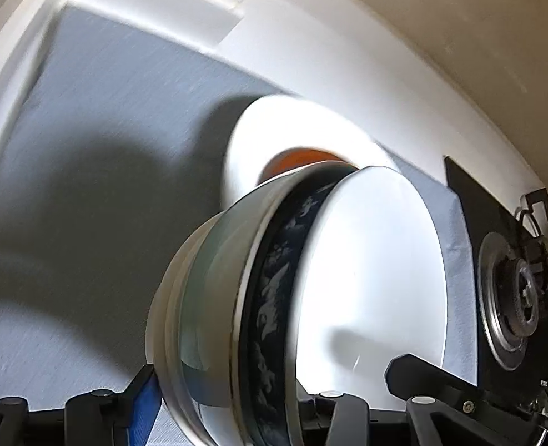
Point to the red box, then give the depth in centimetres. This image doesn't seem to have a red box in it.
Where along the depth axis is the surface at column 277, row 28, counting from the camera? [centimetres] Roughly is fine. 41 cm.
Give a pixel on the black gas burner, and its distance along the optical axis in centimetres. column 511, row 300, 51 cm
